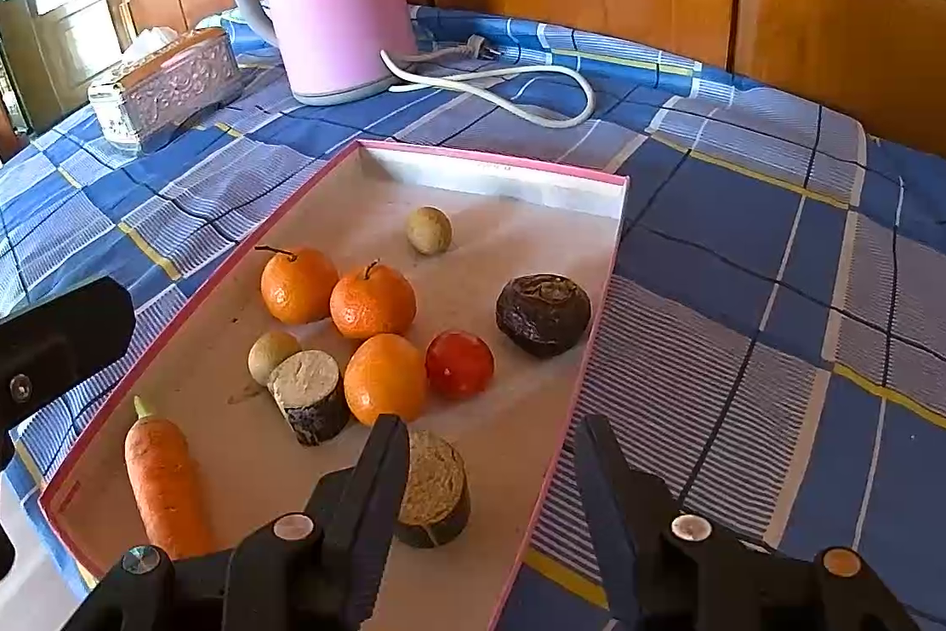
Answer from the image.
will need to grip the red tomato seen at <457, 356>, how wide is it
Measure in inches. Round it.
1 inch.
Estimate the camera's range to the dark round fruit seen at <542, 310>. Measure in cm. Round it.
23 centimeters.
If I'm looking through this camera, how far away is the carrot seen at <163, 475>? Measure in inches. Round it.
6 inches.
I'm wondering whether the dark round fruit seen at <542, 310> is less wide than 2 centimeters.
No.
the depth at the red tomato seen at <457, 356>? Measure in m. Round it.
0.21 meters.
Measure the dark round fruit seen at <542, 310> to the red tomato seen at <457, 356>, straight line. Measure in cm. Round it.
4 centimeters.
